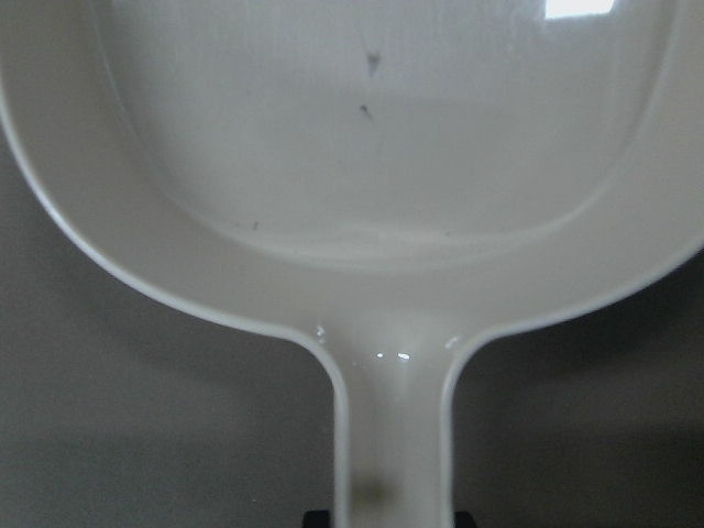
| sensor-to-spot at pixel (79,417) distance | 197 millimetres |
| sensor-to-spot at pixel (620,110) distance | 177 millimetres |
| sensor-to-spot at pixel (561,353) distance | 200 millimetres |
| sensor-to-spot at pixel (662,263) distance | 145 millimetres |
| sensor-to-spot at pixel (98,433) distance | 198 millimetres |
| sensor-to-spot at pixel (199,36) distance | 177 millimetres |
